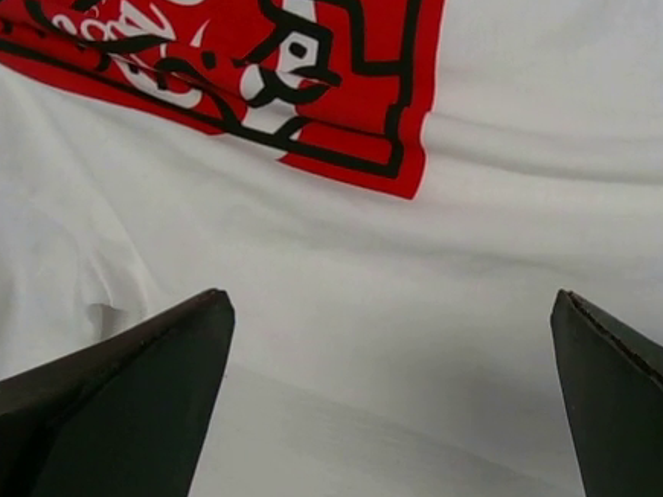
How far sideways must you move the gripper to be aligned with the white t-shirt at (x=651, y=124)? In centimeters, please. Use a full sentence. The horizontal offset in the image from the tool tip to the white t-shirt at (x=651, y=124) is 10.5 centimeters to the right.
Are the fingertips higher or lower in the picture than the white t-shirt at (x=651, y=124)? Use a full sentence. The fingertips are lower in the picture.
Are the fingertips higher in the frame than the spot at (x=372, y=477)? Yes.
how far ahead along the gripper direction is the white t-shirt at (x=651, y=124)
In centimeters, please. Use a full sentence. The white t-shirt at (x=651, y=124) lies ahead of the gripper tips, along the gripper axis, by 11.6 centimeters.
